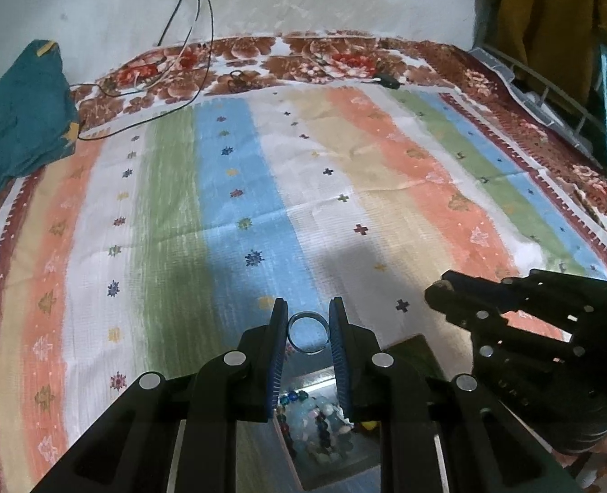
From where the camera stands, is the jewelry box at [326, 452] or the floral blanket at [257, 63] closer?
jewelry box
